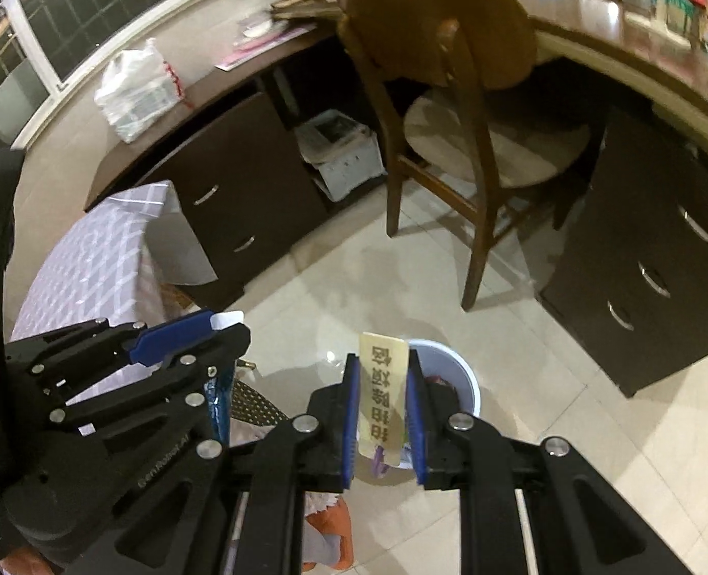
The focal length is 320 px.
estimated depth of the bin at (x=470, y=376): 0.529 m.
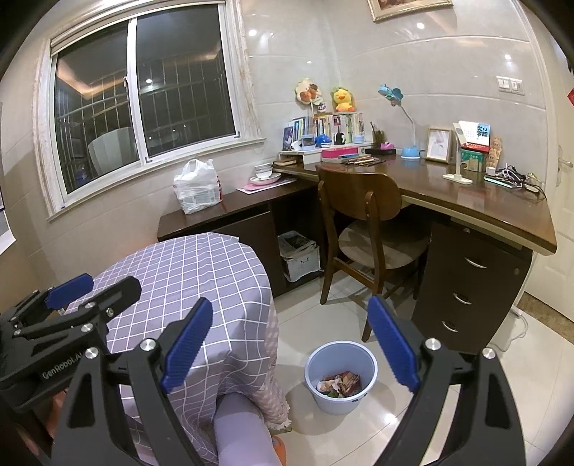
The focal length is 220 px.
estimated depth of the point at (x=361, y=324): 1.086 m.
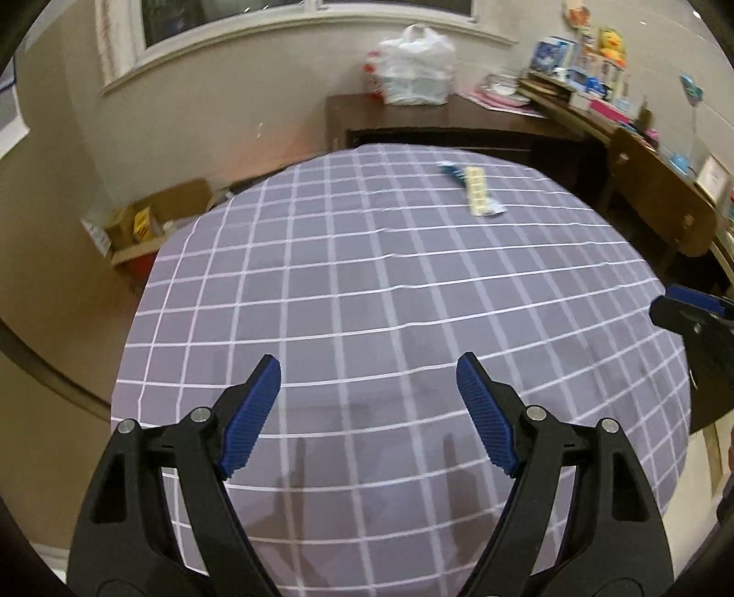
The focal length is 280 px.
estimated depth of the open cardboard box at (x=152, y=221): 0.856 m.
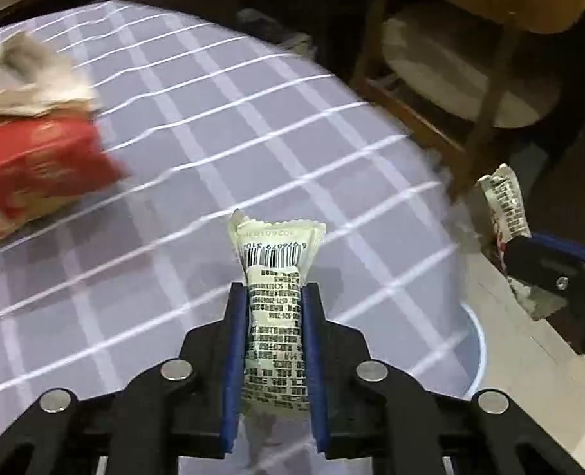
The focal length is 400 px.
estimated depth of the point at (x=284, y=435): 0.128 m.
